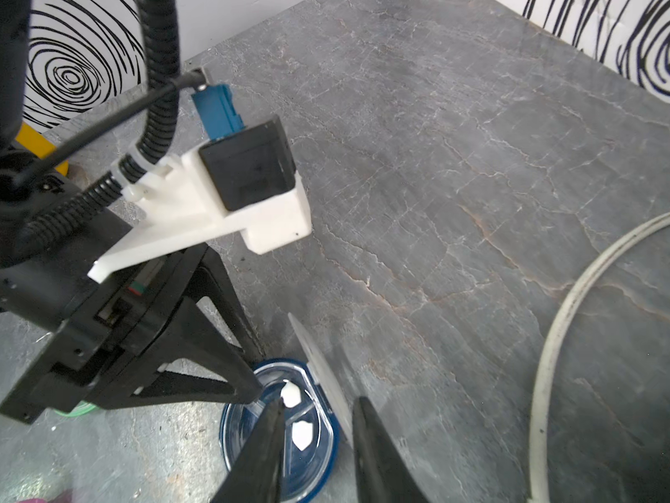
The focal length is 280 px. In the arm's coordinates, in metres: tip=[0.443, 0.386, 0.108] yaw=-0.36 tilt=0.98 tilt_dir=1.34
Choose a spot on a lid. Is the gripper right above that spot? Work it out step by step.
Lid: pixel (312, 439)
Where the gripper would land: (344, 413)
Offset right in the picture ≈ -0.019 m
Offset up in the picture ≈ -0.012 m
Picture right, in the arm's axes = (cos(yaw), sin(yaw)) = (cos(-0.36), sin(-0.36)) = (0.936, -0.352)
Picture up, in the arm's axes = (-sin(yaw), cos(yaw)) = (0.352, 0.936)
Move = offset right × picture right + offset up × picture up = -0.019 × (0.936, -0.352) + (-0.012) × (0.352, 0.936) = (-0.022, -0.005) m
New position = tip + move = (0.443, 0.386) + (-0.022, -0.005) = (0.421, 0.381) m
Length of the move = √((-0.022)² + (-0.005)²) = 0.023 m
Lined up (within 0.02 m)? 0.023 ≥ 0.02, so no
